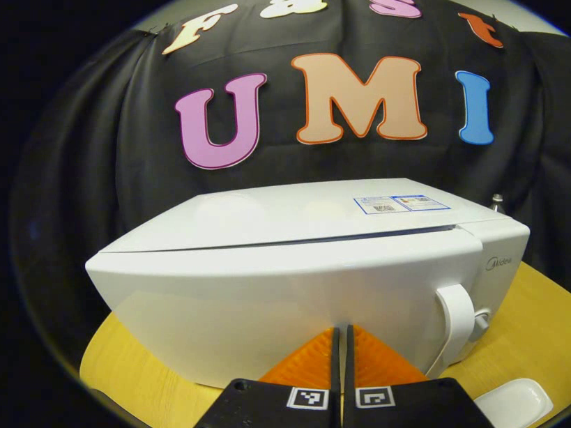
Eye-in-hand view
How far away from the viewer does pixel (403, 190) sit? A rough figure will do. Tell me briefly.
10 in or so.

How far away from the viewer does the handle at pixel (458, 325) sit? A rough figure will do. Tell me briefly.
4 in or so.

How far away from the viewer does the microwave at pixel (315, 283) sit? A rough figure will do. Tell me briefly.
5 in or so.

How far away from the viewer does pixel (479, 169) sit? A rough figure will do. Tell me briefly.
19 in or so.

